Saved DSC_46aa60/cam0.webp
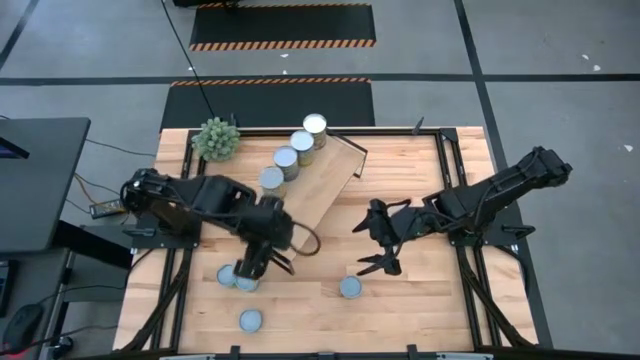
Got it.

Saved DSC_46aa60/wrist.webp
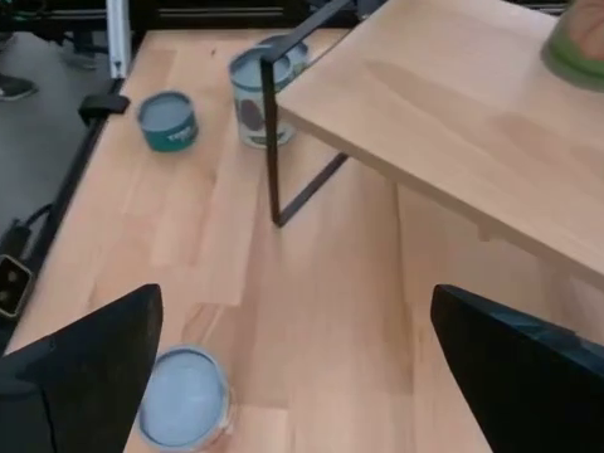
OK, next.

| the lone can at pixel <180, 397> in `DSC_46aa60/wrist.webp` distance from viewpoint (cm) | 25.5 |
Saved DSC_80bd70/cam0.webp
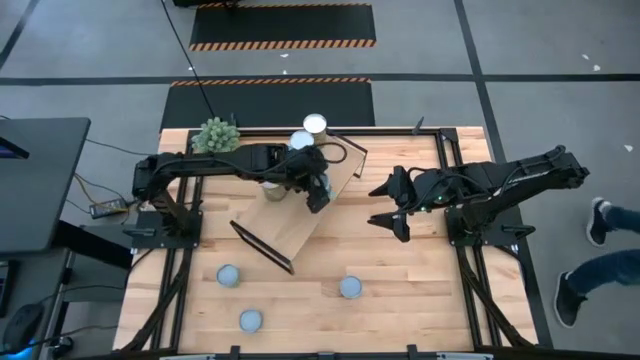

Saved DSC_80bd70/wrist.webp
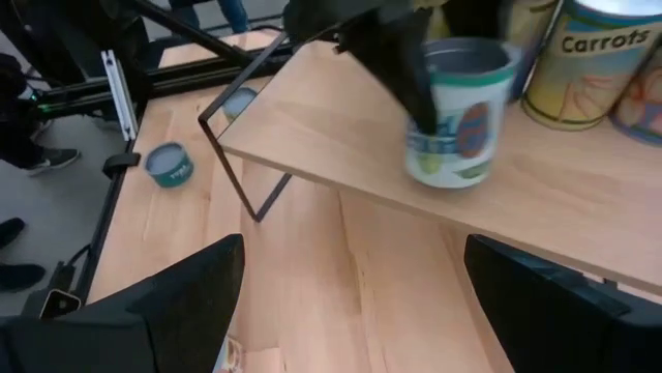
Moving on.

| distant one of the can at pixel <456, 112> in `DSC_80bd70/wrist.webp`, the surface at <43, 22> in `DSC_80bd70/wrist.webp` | surface at <43, 22> in `DSC_80bd70/wrist.webp` |
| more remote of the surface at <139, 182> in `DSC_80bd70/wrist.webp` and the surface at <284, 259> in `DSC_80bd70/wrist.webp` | surface at <139, 182> in `DSC_80bd70/wrist.webp` |
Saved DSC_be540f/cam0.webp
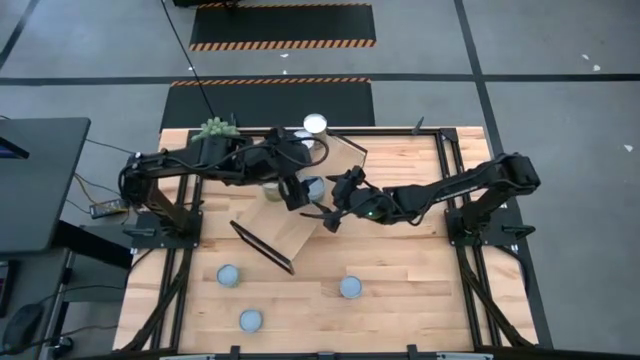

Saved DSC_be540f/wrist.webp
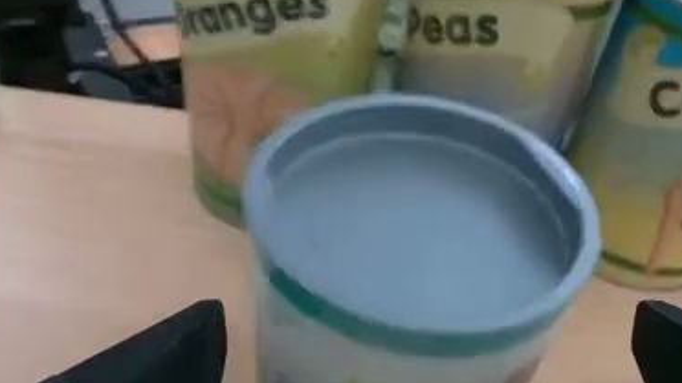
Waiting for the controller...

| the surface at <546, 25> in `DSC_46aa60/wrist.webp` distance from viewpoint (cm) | 30.9 |
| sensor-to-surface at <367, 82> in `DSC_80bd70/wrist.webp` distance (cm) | 36.1 |
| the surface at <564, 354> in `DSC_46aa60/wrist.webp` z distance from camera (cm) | 7.1 |
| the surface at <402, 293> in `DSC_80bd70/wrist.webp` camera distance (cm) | 36.5 |
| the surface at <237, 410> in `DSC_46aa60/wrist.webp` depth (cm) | 29.8 |
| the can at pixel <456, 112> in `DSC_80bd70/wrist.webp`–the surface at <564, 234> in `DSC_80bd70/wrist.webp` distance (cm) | 12.3 |
